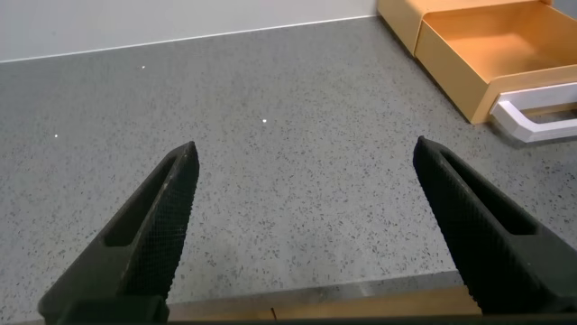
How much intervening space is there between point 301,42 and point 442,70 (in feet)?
0.88

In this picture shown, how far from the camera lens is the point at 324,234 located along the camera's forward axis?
0.916 feet

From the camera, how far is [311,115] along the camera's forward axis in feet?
1.34

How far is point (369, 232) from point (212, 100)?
1.006 ft

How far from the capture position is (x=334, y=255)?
26.3 cm

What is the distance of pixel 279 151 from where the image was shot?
36.2 centimetres

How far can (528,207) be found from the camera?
281mm

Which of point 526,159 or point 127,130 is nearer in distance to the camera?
point 526,159

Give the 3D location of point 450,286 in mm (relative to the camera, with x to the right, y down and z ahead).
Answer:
(144, 107, 247)

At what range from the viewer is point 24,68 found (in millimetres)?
595

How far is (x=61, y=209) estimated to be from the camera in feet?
1.07

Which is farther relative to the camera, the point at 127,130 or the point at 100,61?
the point at 100,61

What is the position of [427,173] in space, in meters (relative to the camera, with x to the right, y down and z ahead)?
(0.054, 0.005, 0.109)

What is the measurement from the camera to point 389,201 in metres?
0.30

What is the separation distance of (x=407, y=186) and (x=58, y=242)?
369 mm

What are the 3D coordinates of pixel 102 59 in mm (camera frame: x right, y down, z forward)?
(-371, -210, 593)

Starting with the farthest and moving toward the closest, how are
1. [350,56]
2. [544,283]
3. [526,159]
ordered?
[350,56] → [526,159] → [544,283]

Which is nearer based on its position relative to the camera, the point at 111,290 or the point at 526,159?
the point at 111,290

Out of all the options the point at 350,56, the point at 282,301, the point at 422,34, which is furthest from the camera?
the point at 350,56

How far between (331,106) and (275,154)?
120mm

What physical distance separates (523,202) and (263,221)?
258mm

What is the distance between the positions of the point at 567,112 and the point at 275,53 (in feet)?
1.44

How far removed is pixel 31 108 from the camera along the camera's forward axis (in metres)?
0.48
